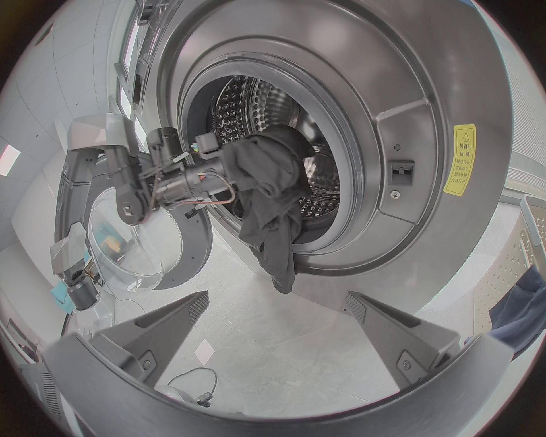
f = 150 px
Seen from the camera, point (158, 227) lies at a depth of 0.310m.
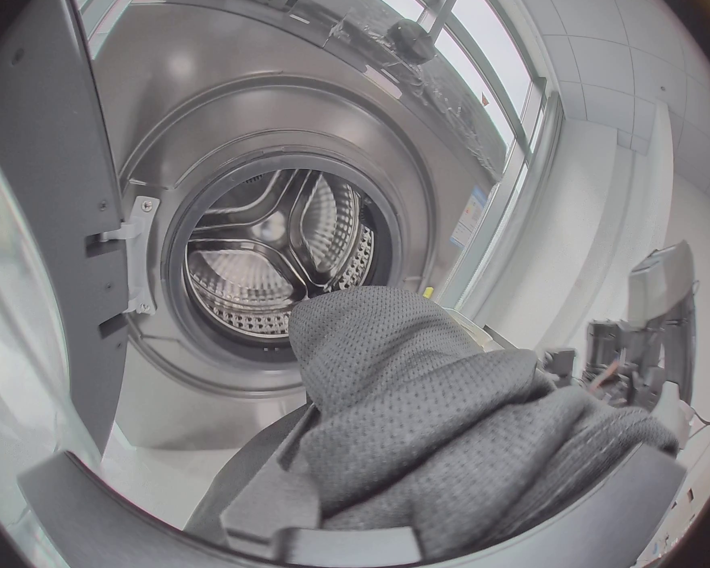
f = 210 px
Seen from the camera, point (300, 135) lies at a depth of 0.175m.
